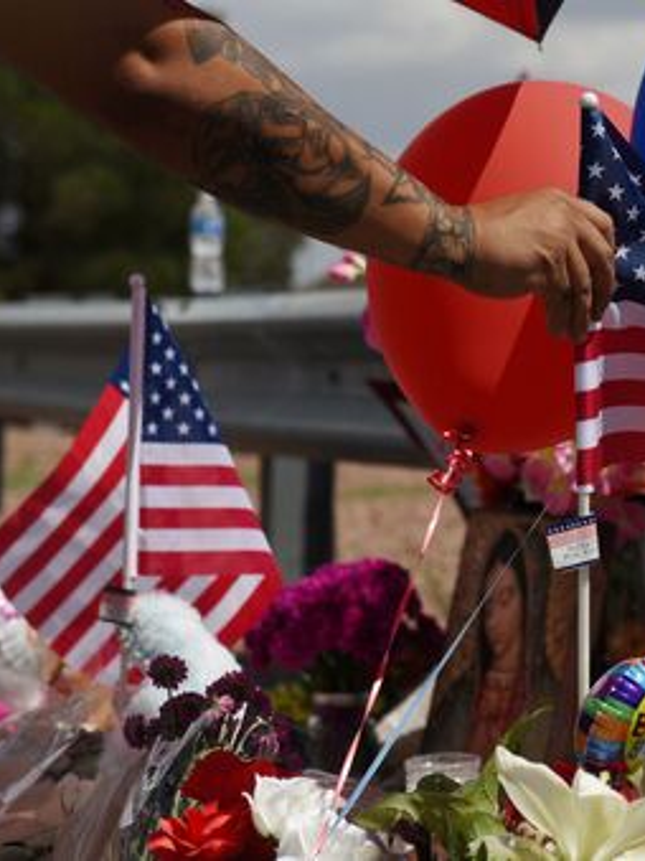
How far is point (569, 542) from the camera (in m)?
2.844
